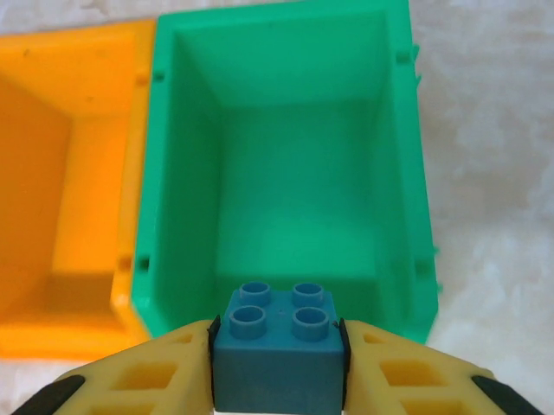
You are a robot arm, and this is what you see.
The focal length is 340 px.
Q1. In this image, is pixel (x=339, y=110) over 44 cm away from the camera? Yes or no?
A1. No.

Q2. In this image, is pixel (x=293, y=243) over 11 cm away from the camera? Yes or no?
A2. Yes.

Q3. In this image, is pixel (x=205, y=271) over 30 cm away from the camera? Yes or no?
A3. No.

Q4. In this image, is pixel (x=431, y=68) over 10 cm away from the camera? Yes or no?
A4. Yes.

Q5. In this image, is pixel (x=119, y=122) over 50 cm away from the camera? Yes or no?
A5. No.

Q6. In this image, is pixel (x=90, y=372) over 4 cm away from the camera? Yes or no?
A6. Yes.

